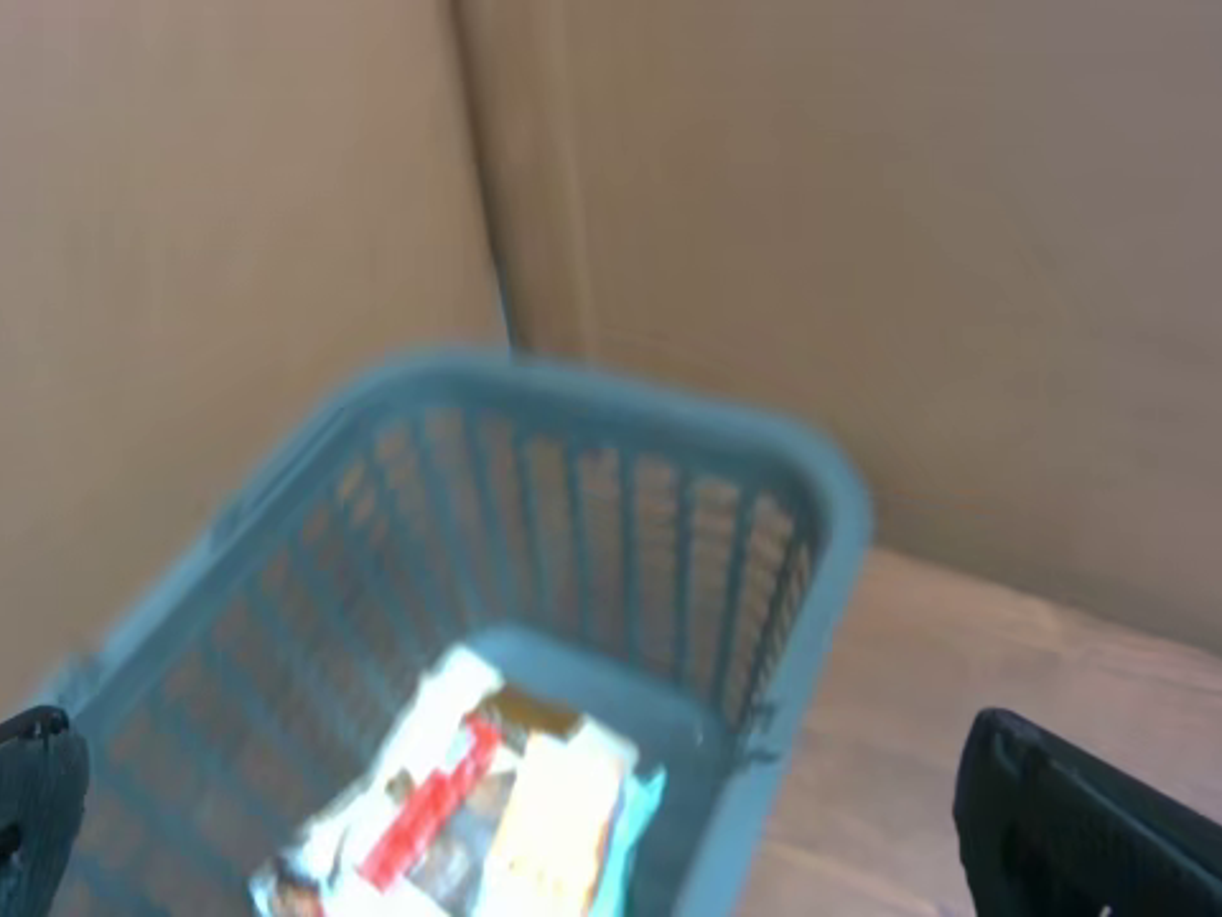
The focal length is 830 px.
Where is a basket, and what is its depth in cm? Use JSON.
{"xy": [584, 520], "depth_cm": 52.6}
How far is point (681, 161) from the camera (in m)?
0.584
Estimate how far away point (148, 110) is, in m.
0.468
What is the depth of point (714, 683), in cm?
55.6
